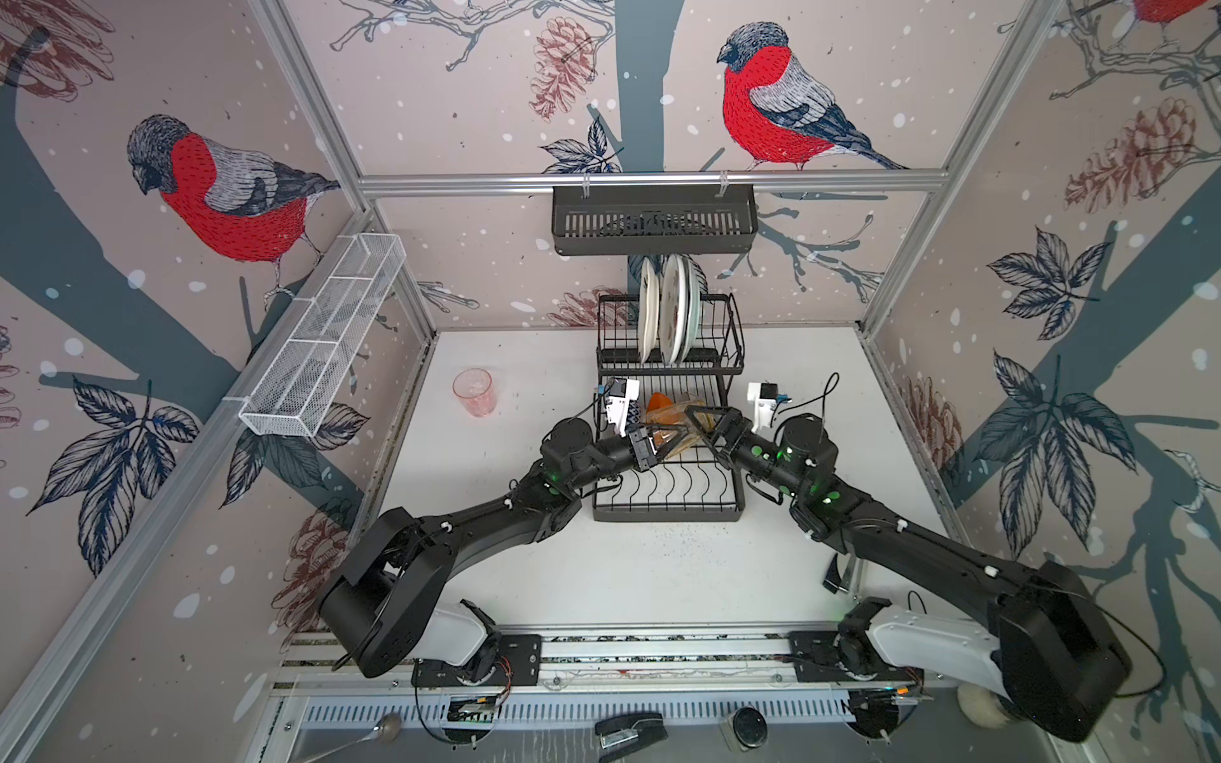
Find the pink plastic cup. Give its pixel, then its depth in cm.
(477, 395), 99.3 cm
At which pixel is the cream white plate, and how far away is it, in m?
(648, 319), 0.762 m
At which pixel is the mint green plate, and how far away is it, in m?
(678, 319), 0.753 m
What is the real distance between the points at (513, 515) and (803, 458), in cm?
37.8
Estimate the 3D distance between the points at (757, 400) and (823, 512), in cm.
19.3
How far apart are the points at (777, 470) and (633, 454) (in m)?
0.209
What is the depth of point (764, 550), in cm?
86.3
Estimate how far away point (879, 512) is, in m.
0.578
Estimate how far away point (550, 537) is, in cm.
64.6
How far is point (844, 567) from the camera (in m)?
0.816
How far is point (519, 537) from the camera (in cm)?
57.7
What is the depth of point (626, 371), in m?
0.822
